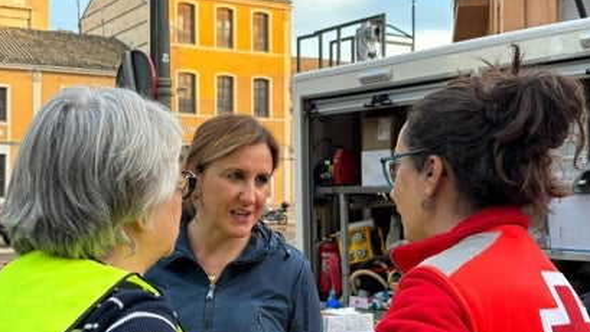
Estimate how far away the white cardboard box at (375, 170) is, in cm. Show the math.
Edge pixels: (376, 149), (376, 187)
Physical size ≈ 27.5 cm
Apparent size = 187 - 149 = 38 px
Focal length ≈ 830 px
Distance from the camera = focal length × physical size / apparent size = 830 × 27.5 / 38 = 600.7 cm
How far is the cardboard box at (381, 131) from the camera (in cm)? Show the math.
Edge pixels: (361, 126), (400, 126)
Physical size ≈ 28.2 cm
Apparent size = 400 - 361 = 39 px
Distance from the camera = focal length × physical size / apparent size = 830 × 28.2 / 39 = 600.2 cm
